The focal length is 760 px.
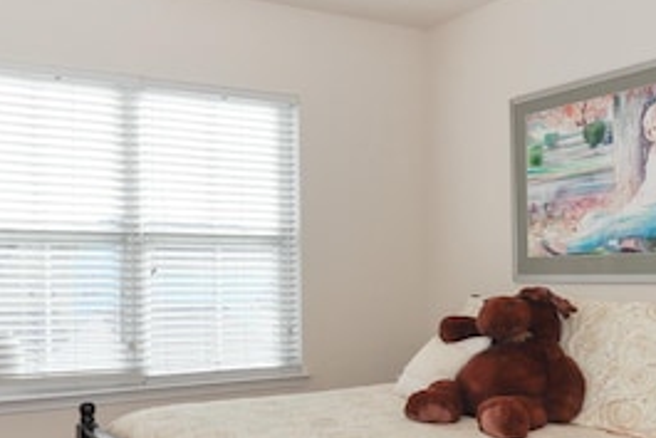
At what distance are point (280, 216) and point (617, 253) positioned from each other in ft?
5.37

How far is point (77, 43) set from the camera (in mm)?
3504

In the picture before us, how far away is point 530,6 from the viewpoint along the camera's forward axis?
4047 millimetres

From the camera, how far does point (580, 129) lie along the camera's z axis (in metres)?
3.72

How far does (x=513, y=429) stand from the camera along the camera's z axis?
8.50ft

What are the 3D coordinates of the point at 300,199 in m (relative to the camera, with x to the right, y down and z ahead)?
(-0.16, -0.10, 4.12)

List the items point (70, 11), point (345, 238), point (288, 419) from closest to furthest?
point (288, 419)
point (70, 11)
point (345, 238)

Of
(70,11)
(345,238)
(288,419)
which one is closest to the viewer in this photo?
(288,419)

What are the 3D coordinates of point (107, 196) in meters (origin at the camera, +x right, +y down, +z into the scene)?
(-1.05, -0.10, 3.54)

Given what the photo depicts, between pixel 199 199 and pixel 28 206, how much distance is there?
2.78 feet

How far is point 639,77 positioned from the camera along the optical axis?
11.5 ft

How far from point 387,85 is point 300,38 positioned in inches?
24.2

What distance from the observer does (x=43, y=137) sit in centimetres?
340

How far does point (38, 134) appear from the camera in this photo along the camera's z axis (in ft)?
11.1

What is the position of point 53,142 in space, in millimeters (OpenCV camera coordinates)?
(-1269, -350, 3426)

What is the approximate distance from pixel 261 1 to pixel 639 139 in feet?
6.42

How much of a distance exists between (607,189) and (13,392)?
2.82 m

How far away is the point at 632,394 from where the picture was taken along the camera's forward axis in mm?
2782

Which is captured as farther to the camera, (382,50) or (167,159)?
(382,50)

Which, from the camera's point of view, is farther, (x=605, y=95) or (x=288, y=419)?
(x=605, y=95)

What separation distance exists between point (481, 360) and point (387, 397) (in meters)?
0.48

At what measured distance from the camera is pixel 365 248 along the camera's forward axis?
4.34 meters
